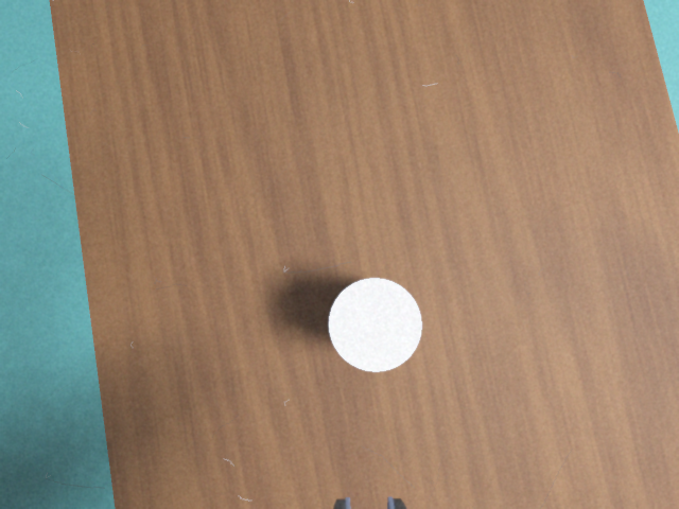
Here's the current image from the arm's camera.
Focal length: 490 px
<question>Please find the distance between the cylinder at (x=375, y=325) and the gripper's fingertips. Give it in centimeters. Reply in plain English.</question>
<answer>Right now, the cylinder at (x=375, y=325) is 9.1 cm from the gripper tips.</answer>
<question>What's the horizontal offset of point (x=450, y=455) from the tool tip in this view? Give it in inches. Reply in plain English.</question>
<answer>The arm's lateral step to align the jaws with point (x=450, y=455) is 2.1 in to the right.</answer>
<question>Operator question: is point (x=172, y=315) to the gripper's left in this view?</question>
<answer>yes</answer>
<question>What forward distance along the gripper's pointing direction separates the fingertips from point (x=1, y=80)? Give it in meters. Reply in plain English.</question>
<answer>Along the gripper's pointing direction, point (x=1, y=80) lies ahead of the fingertips by 0.241 m.</answer>
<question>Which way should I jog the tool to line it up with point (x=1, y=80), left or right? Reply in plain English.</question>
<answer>To reach point (x=1, y=80), the hand has to go left.</answer>
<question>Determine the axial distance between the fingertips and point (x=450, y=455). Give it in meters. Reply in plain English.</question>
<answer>Moving straight along its axis, the tool tip reaches the level of point (x=450, y=455) after 0.121 m.</answer>
